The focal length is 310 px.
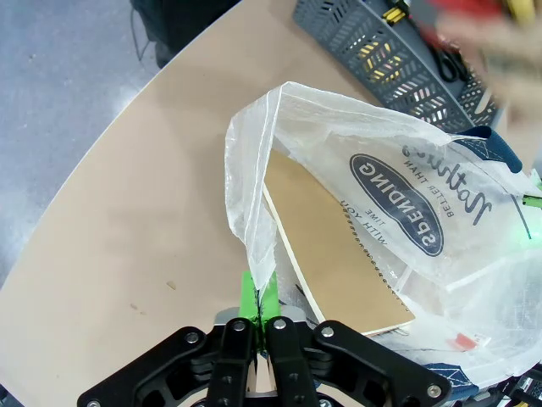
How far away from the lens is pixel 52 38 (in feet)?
3.552

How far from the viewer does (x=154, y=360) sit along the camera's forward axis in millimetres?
84

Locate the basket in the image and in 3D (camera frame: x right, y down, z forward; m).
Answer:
(373, 38), at (0.124, -0.203, 0.317)

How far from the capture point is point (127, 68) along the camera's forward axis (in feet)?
3.763

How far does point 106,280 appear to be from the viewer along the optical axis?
0.344 metres

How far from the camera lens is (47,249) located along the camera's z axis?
0.328 metres

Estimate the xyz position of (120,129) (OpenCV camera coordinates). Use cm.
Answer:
(-18.5, -9.7, 34.0)

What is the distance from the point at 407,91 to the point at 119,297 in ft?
1.489

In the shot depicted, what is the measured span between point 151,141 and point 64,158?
42.86 inches

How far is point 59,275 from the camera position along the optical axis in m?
0.332

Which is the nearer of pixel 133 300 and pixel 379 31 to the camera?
pixel 379 31

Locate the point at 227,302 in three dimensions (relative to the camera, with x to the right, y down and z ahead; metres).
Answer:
(-0.054, 0.119, 0.372)

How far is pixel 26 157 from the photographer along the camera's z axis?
1.088 m

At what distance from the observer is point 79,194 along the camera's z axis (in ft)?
1.097

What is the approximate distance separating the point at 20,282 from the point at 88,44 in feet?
4.200

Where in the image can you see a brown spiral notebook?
(330,247)

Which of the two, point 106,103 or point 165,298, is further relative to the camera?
point 106,103

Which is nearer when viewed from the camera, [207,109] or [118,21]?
[207,109]

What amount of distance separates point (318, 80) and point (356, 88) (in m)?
0.057
